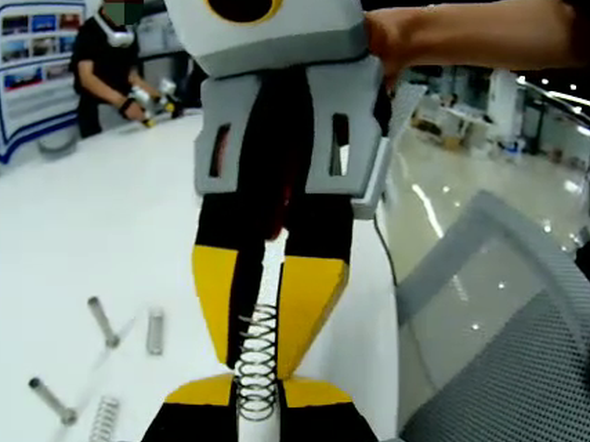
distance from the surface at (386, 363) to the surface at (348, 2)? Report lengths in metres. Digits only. 0.267
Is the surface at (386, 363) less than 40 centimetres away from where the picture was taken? yep
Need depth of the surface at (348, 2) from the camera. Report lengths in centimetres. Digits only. 8.1
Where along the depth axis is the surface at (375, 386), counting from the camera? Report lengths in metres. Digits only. 0.217
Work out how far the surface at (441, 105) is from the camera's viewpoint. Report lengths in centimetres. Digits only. 485.4
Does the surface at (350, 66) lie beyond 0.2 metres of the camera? nope
